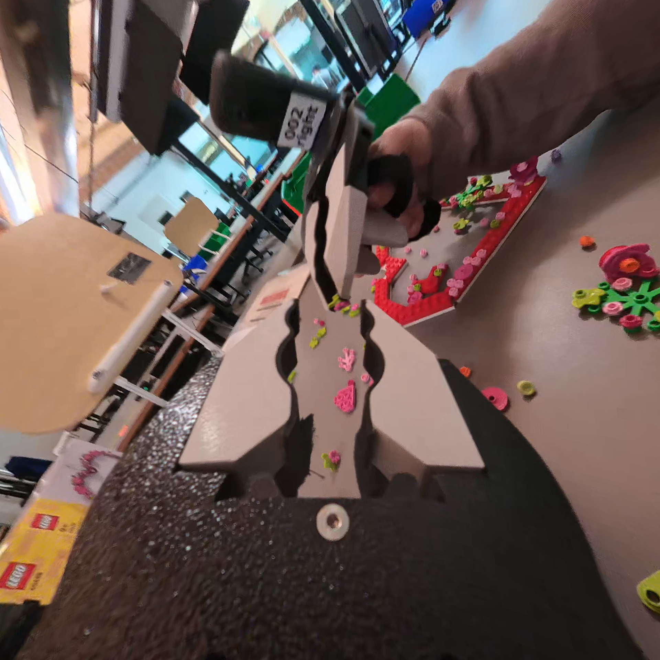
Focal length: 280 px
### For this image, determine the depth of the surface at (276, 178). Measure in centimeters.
214.7 cm

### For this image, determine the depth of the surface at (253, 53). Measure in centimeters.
485.8 cm

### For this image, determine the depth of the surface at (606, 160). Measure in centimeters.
20.9 cm

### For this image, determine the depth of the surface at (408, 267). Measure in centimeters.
30.9 cm

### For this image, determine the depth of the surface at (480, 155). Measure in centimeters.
22.0 cm

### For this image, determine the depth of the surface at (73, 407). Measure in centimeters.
34.2 cm

